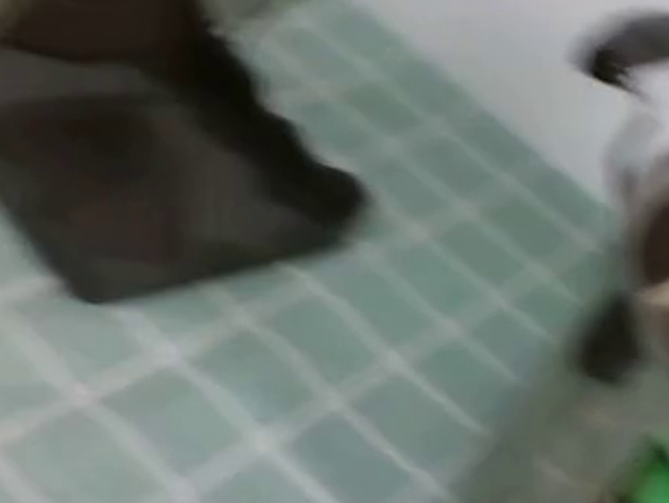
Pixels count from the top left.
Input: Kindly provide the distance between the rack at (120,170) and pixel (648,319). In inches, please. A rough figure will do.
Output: approx 9 inches
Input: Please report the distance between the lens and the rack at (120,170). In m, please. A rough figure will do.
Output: It's roughly 0.51 metres from the lens.
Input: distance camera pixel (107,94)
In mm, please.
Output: About 542 millimetres.
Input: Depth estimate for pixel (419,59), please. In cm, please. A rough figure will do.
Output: About 69 centimetres from the camera.
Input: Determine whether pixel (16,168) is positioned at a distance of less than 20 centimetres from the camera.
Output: nope
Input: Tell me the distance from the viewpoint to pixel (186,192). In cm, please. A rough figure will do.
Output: It's 52 centimetres away.
